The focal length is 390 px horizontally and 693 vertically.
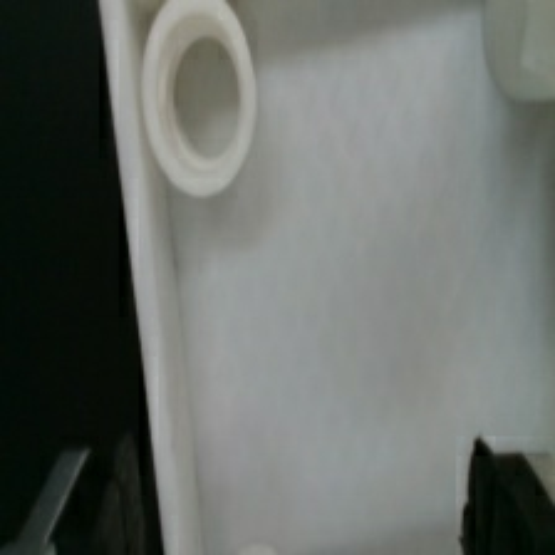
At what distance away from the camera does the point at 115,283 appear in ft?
0.485

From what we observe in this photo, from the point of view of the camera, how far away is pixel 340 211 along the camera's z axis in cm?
14.7

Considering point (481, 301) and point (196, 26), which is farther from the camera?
point (481, 301)

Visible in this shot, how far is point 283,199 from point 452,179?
0.063 m

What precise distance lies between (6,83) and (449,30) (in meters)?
0.159

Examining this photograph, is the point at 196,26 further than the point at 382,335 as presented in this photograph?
No

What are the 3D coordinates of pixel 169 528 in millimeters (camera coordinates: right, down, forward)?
(-38, 48, 132)

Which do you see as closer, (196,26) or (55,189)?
(196,26)

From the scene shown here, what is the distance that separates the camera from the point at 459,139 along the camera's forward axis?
14.6 centimetres

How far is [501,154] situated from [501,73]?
0.017 meters

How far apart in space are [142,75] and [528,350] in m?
0.152

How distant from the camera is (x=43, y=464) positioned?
0.155 m

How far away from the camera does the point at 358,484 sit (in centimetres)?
15.8

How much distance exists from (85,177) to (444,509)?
0.516 ft

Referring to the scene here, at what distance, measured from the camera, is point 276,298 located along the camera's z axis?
0.492ft

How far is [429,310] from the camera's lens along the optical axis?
0.498 ft

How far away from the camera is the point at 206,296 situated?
149mm

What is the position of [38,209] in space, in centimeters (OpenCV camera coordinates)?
(-8.9, -1.3, 14.4)

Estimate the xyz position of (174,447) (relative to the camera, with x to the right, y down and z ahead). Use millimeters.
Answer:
(-36, 33, 133)

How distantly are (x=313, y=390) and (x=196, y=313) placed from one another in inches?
1.90

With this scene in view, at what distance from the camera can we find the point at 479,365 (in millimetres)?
154
